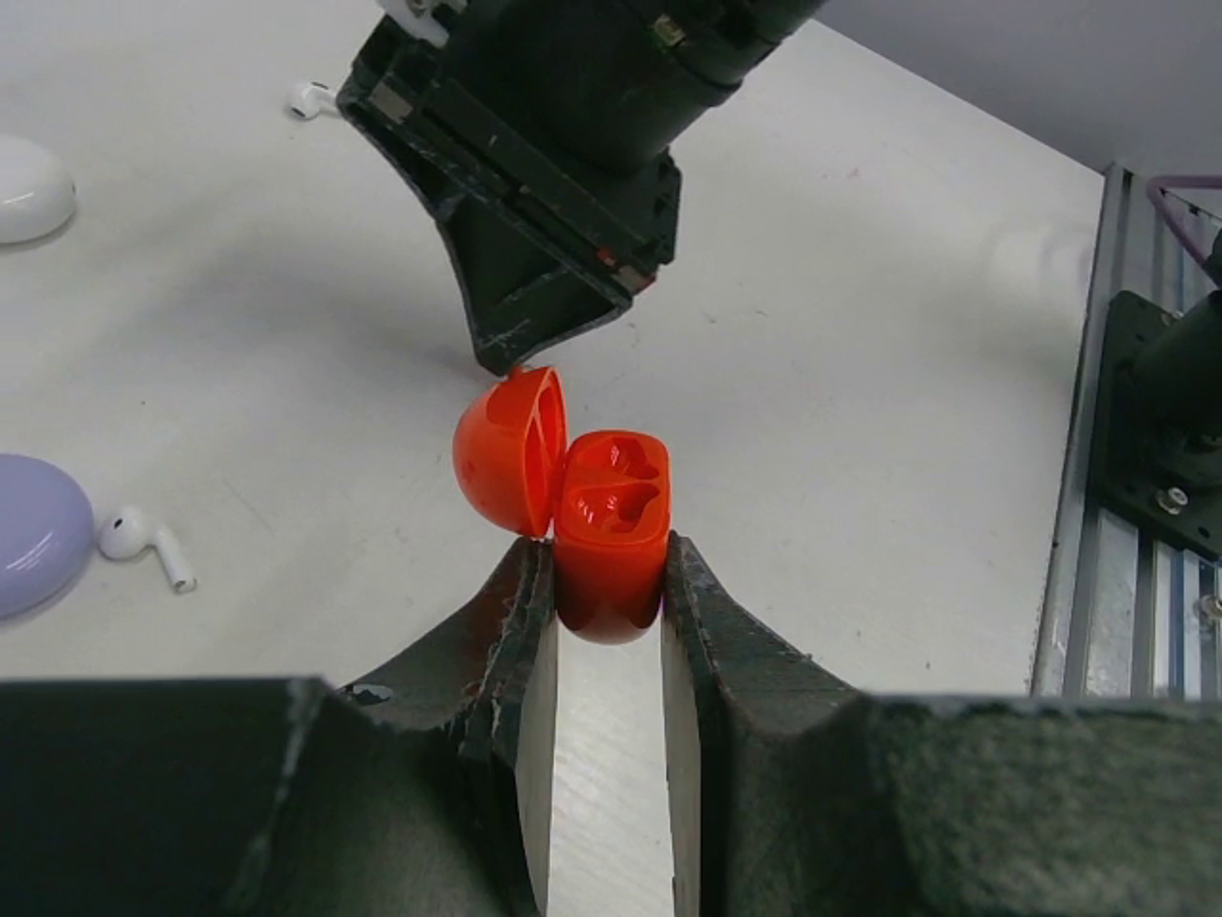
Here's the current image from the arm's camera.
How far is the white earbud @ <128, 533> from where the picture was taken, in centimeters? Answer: about 22.1 cm
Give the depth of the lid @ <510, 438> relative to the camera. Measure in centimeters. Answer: about 12.9 cm
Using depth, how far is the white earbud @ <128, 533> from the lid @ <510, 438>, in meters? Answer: about 0.158 m
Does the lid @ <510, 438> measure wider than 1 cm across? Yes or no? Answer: yes
